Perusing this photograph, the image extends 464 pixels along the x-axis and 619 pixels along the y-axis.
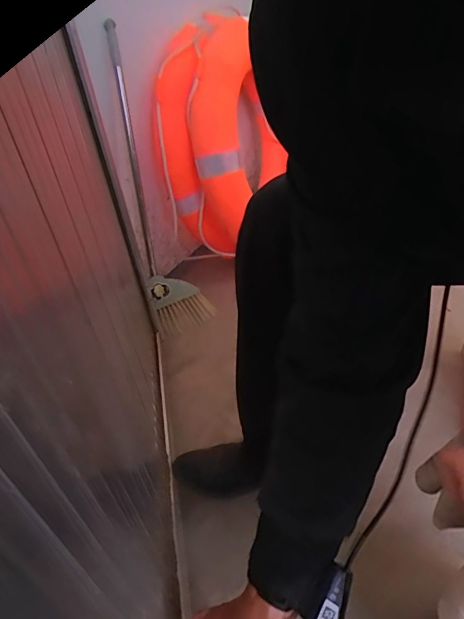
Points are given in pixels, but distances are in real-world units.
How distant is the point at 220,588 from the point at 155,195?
3.092 ft

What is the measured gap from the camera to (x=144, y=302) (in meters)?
0.996

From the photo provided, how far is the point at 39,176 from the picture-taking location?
37.8cm

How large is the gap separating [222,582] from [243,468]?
0.172 m

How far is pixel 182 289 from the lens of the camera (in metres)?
1.066

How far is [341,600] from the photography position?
38.5 centimetres

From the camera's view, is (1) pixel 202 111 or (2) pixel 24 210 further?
(1) pixel 202 111

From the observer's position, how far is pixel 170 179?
102.0 cm

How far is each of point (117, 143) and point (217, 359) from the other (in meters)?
0.586

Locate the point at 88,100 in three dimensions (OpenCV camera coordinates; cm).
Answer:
(-25.7, -37.5, 73.2)

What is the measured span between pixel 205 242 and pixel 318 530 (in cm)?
79.3

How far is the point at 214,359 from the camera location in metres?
1.025

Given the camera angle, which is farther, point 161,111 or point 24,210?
point 161,111

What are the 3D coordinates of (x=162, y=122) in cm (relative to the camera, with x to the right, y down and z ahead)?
(-17.4, -46.8, 102.4)

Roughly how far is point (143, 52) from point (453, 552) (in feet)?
4.152

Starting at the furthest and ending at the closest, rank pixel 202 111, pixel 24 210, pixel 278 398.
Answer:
pixel 202 111 > pixel 278 398 > pixel 24 210

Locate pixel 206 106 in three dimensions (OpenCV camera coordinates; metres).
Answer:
(-0.062, -0.504, 1.012)

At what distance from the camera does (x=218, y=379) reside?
3.166 feet

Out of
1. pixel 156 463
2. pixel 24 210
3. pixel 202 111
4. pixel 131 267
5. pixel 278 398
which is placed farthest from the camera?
pixel 202 111

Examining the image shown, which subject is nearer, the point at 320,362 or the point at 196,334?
the point at 320,362

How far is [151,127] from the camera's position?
41.18 inches

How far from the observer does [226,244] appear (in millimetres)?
1085

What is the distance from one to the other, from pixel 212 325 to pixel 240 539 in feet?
1.900
